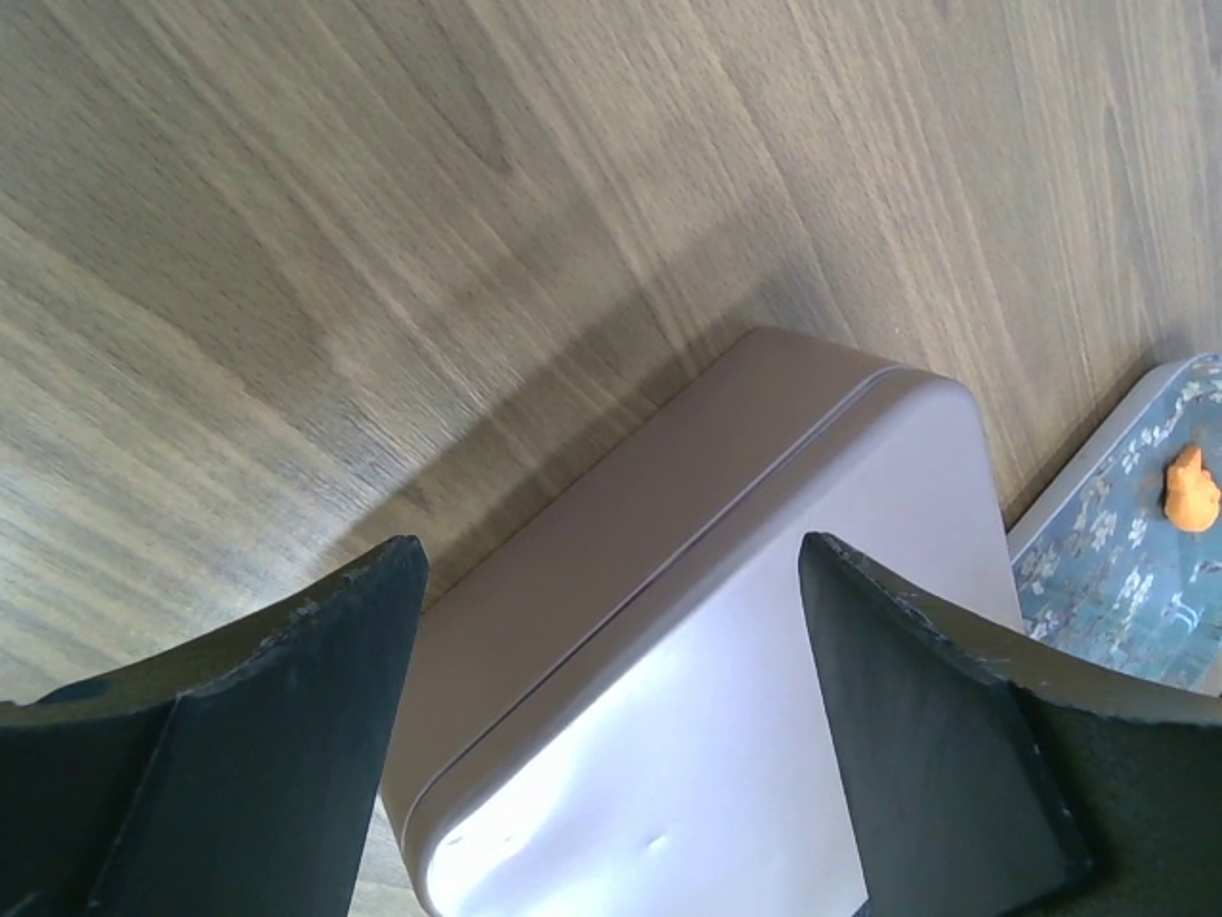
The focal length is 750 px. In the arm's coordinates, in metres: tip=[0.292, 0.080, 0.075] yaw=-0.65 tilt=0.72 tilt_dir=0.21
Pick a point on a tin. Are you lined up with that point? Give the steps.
Tin: pixel (764, 652)
Spot straight below the gripper: (489, 456)
Error right in the image ≈ 0.043 m
Error up in the image ≈ -0.039 m
Image right, in the arm's axes = (cos(yaw), sin(yaw)) = (cos(-0.65), sin(-0.65)) = (0.796, -0.605)
Image up, in the arm's axes = (-sin(yaw), cos(yaw)) = (0.605, 0.796)
Move = error right × image right + error up × image up = 0.043 × (0.796, -0.605) + (-0.039) × (0.605, 0.796) = (0.011, -0.057) m
New position = tip + move = (0.292, 0.080) + (0.011, -0.057) = (0.303, 0.023) m
Distance to move = √(0.011² + (-0.057)²) = 0.058 m
Lined up (within 0.02 m)? 0.058 ≥ 0.02, so no
